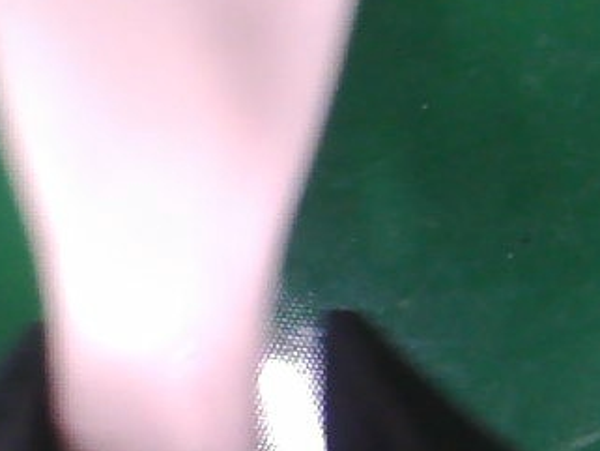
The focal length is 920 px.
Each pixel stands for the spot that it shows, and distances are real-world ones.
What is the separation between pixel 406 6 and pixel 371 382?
0.08 meters

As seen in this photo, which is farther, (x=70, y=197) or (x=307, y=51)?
(x=307, y=51)

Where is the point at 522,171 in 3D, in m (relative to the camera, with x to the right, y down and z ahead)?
(0.040, -0.010, 0.174)

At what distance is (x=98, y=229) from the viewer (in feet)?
0.32

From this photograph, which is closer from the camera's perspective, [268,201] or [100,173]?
[100,173]

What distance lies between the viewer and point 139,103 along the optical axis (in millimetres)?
98

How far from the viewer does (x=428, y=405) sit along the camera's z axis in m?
0.10

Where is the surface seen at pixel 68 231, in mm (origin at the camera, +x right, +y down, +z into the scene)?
(-25, 1, 97)

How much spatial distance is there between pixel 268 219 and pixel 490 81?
0.06 m

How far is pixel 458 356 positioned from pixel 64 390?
9.8 centimetres

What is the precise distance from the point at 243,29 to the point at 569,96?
0.09 meters

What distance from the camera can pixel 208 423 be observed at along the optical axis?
0.10 meters

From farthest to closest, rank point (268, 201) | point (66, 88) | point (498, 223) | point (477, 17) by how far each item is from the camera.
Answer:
point (498, 223) > point (477, 17) > point (268, 201) > point (66, 88)

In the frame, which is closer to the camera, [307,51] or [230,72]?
[230,72]

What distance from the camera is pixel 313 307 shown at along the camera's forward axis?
181mm

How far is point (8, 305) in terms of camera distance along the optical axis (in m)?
0.17

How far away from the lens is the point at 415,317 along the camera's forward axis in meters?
0.19

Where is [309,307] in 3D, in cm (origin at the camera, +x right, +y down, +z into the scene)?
(0.2, 1.6, 18.1)

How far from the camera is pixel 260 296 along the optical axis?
11.1cm

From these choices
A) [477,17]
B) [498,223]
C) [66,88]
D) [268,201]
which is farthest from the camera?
[498,223]

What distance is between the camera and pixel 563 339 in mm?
194

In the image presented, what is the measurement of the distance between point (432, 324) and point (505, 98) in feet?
0.15

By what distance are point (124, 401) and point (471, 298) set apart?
0.329ft
